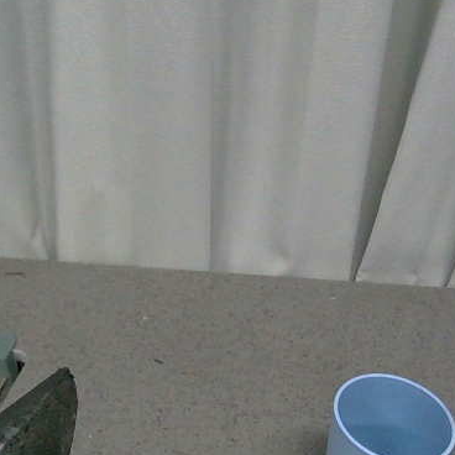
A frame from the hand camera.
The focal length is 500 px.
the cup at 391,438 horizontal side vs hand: right
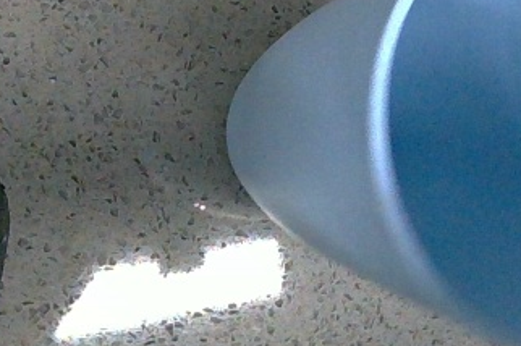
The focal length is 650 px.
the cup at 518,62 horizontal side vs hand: right
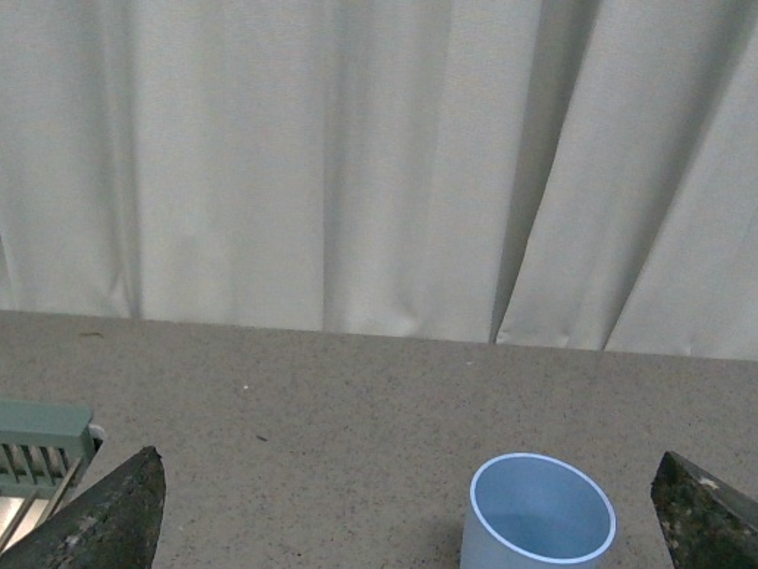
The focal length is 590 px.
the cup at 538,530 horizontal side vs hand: right
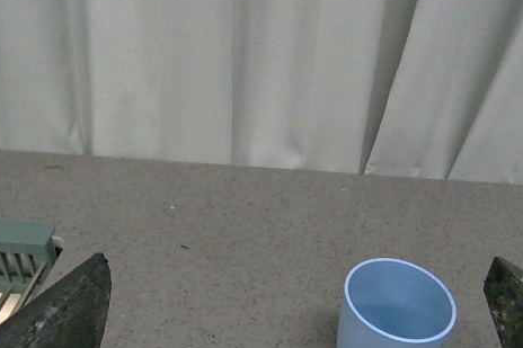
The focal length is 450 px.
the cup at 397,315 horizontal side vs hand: right
